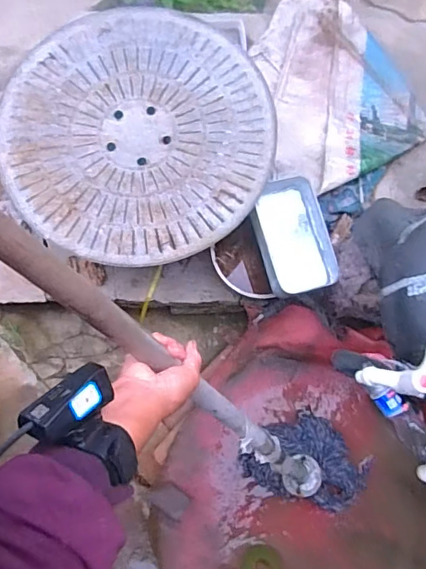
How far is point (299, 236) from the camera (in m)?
0.890
